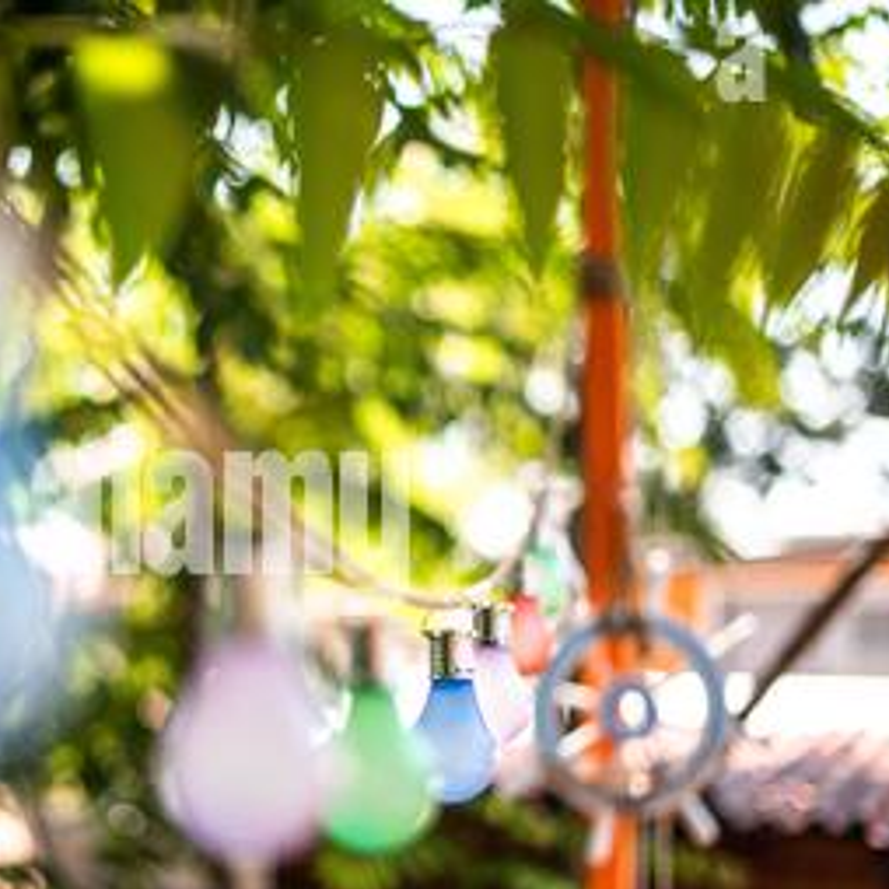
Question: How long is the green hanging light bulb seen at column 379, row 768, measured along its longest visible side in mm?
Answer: 106

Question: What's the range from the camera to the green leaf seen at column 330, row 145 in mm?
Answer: 685

